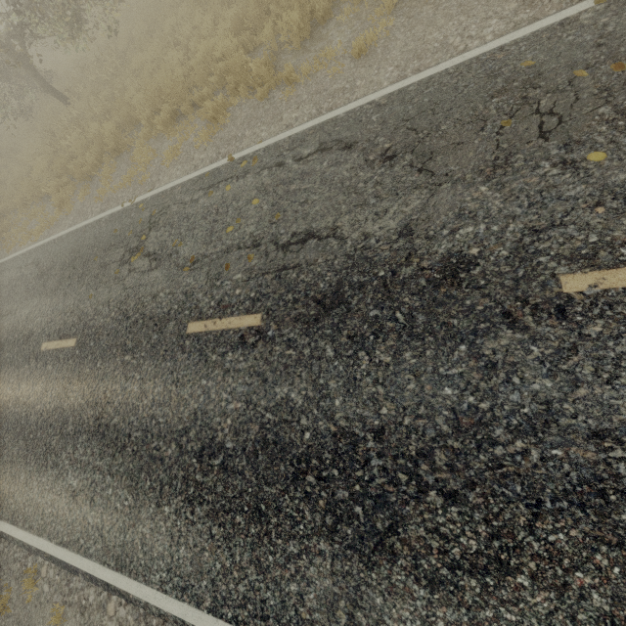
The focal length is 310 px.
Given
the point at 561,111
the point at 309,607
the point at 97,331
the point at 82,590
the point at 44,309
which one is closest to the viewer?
the point at 309,607

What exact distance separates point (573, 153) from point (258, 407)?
4.54 meters

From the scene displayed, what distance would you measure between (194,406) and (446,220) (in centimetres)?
424

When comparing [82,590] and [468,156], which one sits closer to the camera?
[468,156]

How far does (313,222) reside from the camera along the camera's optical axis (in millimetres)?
4641

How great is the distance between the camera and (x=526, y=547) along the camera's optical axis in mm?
2518

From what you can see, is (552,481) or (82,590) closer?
(552,481)

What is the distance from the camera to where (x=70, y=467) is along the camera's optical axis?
5.62 metres

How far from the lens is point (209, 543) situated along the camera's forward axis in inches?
153

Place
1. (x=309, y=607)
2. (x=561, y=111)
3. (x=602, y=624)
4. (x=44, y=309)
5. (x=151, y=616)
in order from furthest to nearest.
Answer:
(x=44, y=309)
(x=151, y=616)
(x=561, y=111)
(x=309, y=607)
(x=602, y=624)

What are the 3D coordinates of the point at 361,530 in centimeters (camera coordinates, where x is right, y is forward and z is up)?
(48, 312, -217)

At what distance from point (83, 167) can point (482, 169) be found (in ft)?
38.0

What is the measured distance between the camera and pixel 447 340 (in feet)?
10.6

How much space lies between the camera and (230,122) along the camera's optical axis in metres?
7.16

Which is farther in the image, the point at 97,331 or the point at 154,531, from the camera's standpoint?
the point at 97,331

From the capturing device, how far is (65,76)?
15.1m

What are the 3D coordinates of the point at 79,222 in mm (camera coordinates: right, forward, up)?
(-6970, 9352, 2703)

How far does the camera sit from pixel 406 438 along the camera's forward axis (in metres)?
3.15

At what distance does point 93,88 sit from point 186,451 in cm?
1484

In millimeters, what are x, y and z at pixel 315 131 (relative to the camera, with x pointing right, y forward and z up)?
(42, 5402, 3132)

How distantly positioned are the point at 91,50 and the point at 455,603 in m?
21.9

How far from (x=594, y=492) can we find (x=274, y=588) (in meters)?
3.18

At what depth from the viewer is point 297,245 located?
4.63 meters
